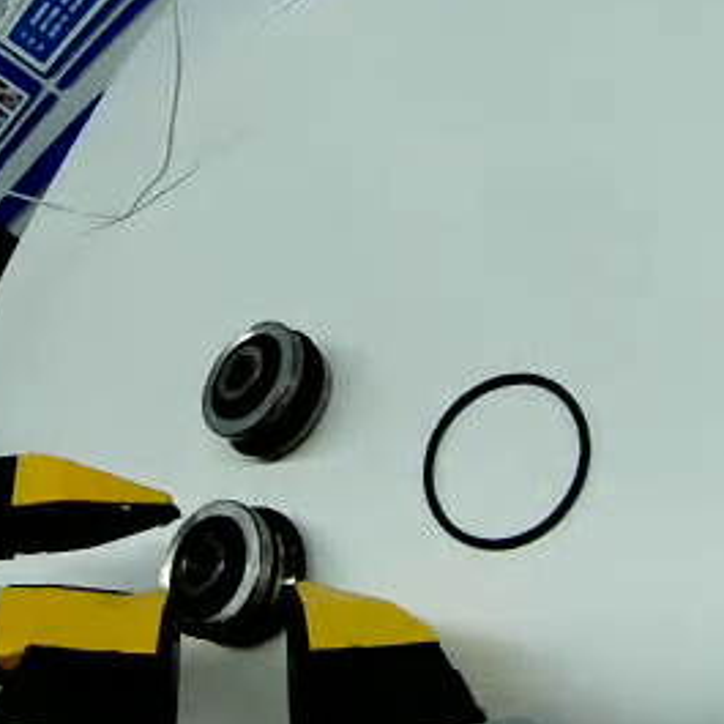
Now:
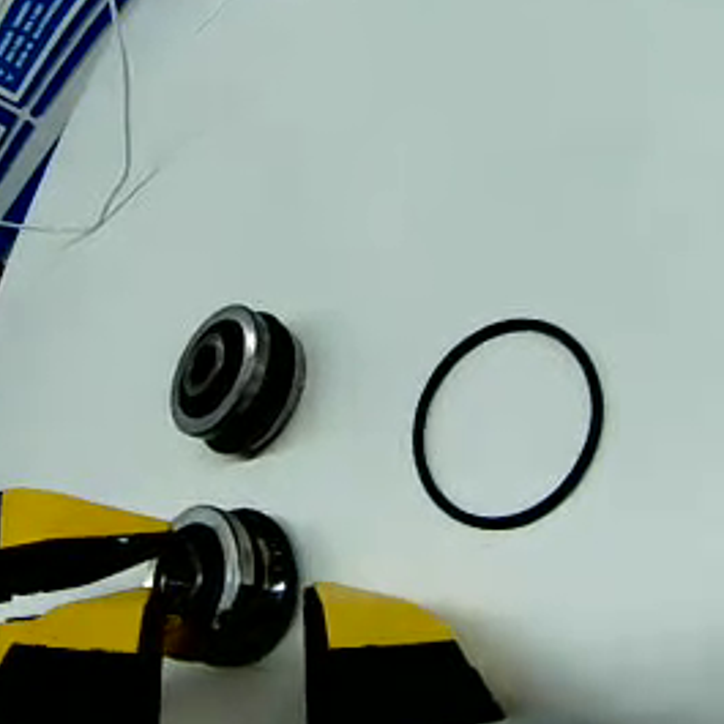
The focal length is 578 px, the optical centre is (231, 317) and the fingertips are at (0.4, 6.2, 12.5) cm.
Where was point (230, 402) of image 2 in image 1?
[263, 411]
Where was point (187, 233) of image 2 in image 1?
[223, 240]
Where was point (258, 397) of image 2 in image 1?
[288, 409]
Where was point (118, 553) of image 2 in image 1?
[121, 520]
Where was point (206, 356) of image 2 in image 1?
[242, 365]
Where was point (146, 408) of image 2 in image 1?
[173, 401]
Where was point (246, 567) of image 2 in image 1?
[264, 561]
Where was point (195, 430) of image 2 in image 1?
[225, 431]
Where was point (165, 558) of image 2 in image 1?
[187, 545]
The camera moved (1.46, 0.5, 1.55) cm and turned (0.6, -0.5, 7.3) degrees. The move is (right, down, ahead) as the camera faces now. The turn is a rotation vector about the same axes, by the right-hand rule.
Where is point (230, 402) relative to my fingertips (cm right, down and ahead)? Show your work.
Match in image 1: (263, 411)
Lens distortion: small
With the camera's turn undone = (263, 411) rotated by (-0.6, 0.5, -7.3) degrees = (280, 412)
Shift in x = 280 - 230 = 50 px
Pixels from centre = 280 - 231 = 49 px
Depth = (focal length * move right - pixels from centre * move ahead) / shift = (578 * 1.46 - 49 * 1.55) / 50 = (843.88 - 75.95) / 50 = 767.93 / 50 = 15.4 cm
Right of the camera = (x - centre x) * depth / focal length = (230 - 231) * 15.4 / 578 = 0.0 cm
Down from the camera = (y - centre y) * depth / focal length = (402 - 317) * 15.4 / 578 = 2.3 cm
Offset = (right, down, depth) - fingertips = (0.0, 2.3, 15.4) - (0.4, 6.2, 12.5) = (-0.4, -3.9, 2.9) cm
If I closed now, would that point be between the fingertips? no
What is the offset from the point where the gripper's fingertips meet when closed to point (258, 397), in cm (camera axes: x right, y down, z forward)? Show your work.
Match in image 1: (288, 409)
Lens distortion: small
With the camera's turn undone = (288, 409) rotated by (-0.6, 0.5, -7.3) degrees = (305, 407)
Shift in x = 305 - 258 = 47 px
Pixels from centre = 305 - 231 = 74 px
Depth = (focal length * move right - pixels from centre * move ahead) / shift = (578 * 1.46 - 74 * 1.55) / 47 = (843.88 - 114.7) / 47 = 729.18 / 47 = 15.5 cm
Right of the camera = (x - centre x) * depth / focal length = (258 - 231) * 15.5 / 578 = 0.7 cm
Down from the camera = (y - centre y) * depth / focal length = (397 - 317) * 15.5 / 578 = 2.1 cm
Offset = (right, down, depth) - fingertips = (0.7, 2.1, 15.5) - (0.4, 6.2, 12.5) = (0.3, -4.1, 3.0) cm
If I closed now, would that point be between the fingertips? no
